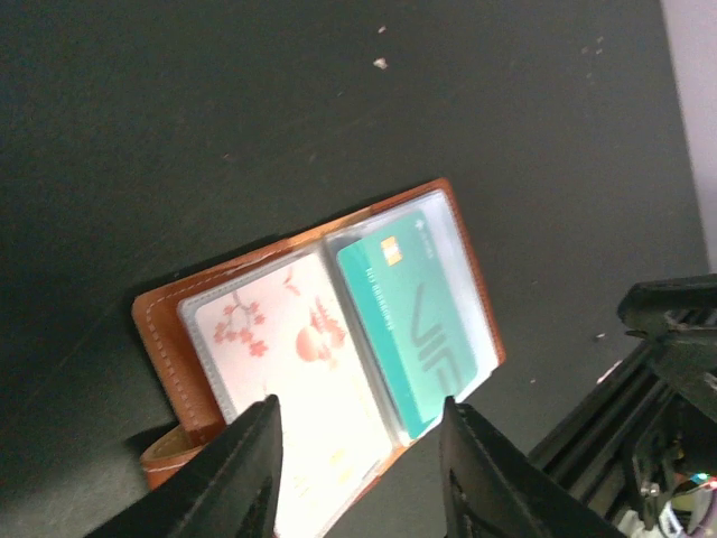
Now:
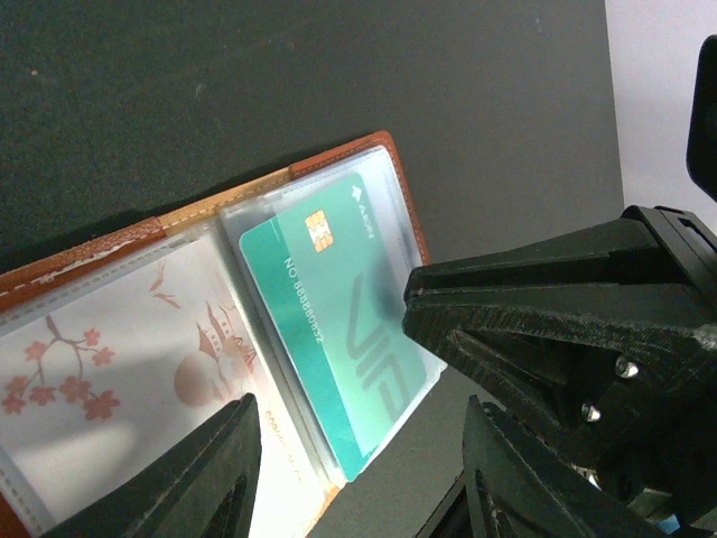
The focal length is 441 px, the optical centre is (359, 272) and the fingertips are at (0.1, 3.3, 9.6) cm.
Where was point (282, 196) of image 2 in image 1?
[366, 226]
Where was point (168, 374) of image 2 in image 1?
[292, 337]
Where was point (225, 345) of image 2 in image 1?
[327, 324]
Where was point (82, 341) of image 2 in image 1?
[249, 308]
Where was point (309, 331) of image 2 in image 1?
[382, 321]
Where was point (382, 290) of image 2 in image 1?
[439, 296]
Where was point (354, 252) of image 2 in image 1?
[417, 266]
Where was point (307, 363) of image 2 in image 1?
[380, 344]
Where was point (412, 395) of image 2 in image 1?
[465, 384]
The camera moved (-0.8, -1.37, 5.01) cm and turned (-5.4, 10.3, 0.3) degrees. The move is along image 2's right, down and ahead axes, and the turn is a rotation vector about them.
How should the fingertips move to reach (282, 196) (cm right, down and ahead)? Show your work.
Same point in image 1: (366, 226)
Lens distortion: small
Corrected for the turn = (366, 226) rotated by (5.4, -10.3, -0.3) degrees = (285, 183)
Shift in y = 183 - 196 = -13 px
Pixels from centre = 183 - 272 = -89 px
Depth = (focal length * move down - pixels from centre * move ahead) / shift = (441 * (-1.37) - (-89) * 5.01) / (-13) = (-604.17 - (-445.89)) / (-13) = -158.28 / (-13) = 12.2 cm
Right of the camera = (x - centre x) * depth / focal length = (282 - 359) * 12.2 / 441 = -2.1 cm
Down from the camera = (y - centre y) * depth / focal length = (196 - 272) * 12.2 / 441 = -2.1 cm
Offset = (right, down, depth) - fingertips = (-2.1, -2.1, 12.2) - (0.1, 3.3, 9.6) = (-2.2, -5.4, 2.6) cm
Between the fingers? no
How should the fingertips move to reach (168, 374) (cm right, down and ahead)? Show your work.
Same point in image 1: (292, 337)
Lens distortion: small
Corrected for the turn = (292, 337) rotated by (5.4, -10.3, -0.3) degrees = (209, 297)
Shift in y = 297 - 374 = -77 px
Pixels from centre = 297 - 272 = 25 px
Depth = (focal length * move down - pixels from centre * move ahead) / shift = (441 * (-1.37) - 25 * 5.01) / (-77) = (-604.17 - 125.25) / (-77) = -729.42 / (-77) = 9.5 cm
Right of the camera = (x - centre x) * depth / focal length = (168 - 359) * 9.5 / 441 = -4.1 cm
Down from the camera = (y - centre y) * depth / focal length = (374 - 272) * 9.5 / 441 = 2.2 cm
Offset = (right, down, depth) - fingertips = (-4.1, 2.2, 9.5) - (0.1, 3.3, 9.6) = (-4.2, -1.1, -0.1) cm
Between the fingers? maybe
